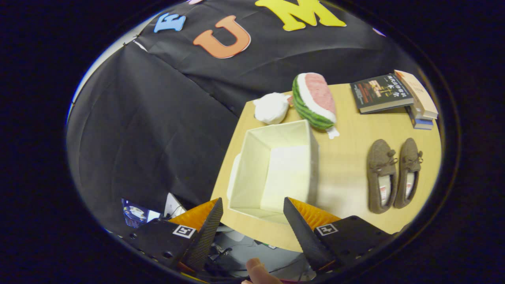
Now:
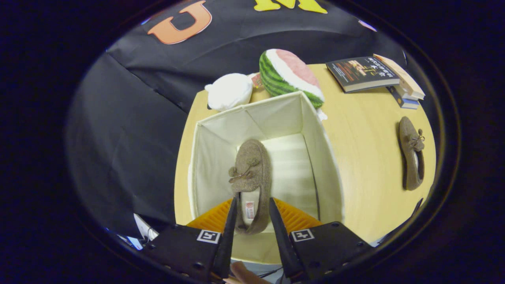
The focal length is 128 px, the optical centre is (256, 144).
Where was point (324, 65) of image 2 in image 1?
[348, 85]
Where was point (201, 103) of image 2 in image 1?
[249, 113]
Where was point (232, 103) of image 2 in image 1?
[271, 118]
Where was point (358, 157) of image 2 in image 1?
[353, 169]
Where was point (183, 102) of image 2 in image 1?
[234, 107]
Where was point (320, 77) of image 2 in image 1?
[341, 97]
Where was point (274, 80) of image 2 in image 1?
[299, 104]
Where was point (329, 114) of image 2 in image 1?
[341, 133]
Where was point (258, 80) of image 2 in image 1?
[291, 101]
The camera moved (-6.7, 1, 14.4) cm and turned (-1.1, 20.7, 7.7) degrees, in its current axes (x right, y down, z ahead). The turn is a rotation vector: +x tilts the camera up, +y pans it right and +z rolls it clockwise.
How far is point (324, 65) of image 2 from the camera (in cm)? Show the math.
Match in image 1: (348, 85)
Lens distortion: too large to triangulate
Estimated depth: about 38.1 cm
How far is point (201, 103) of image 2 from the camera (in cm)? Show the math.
Match in image 1: (249, 113)
Lens distortion: too large to triangulate
Estimated depth: about 54.9 cm
